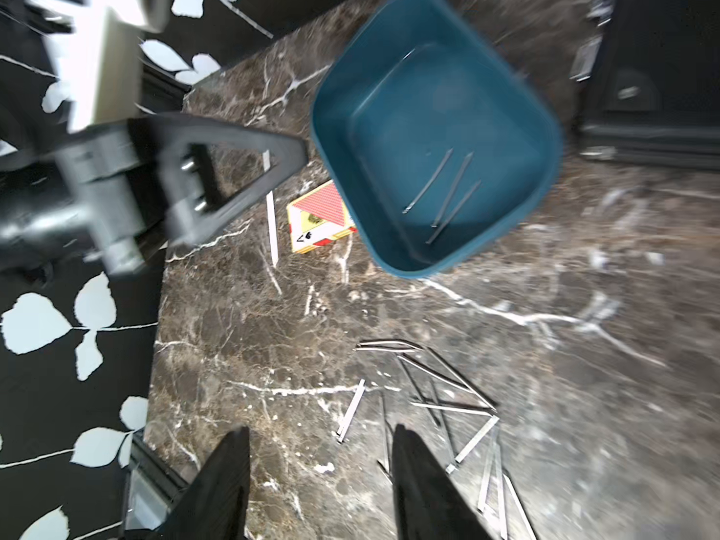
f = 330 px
gripper advance to level with the small red-and-white card box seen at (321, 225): 0.317m.
lateral move to align with the small red-and-white card box: Right: 0.004m.
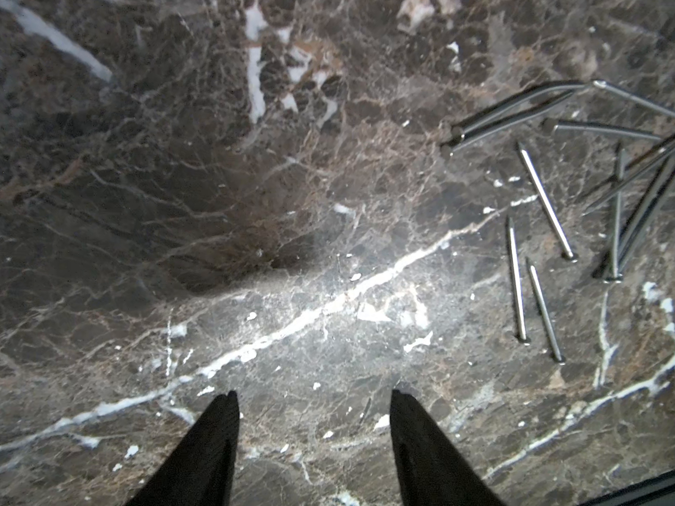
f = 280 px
gripper advance to level with the loose nails seen at (619, 187): 0.086m.
lateral move to align with the loose nails seen at (619, 187): Right: 0.162m.
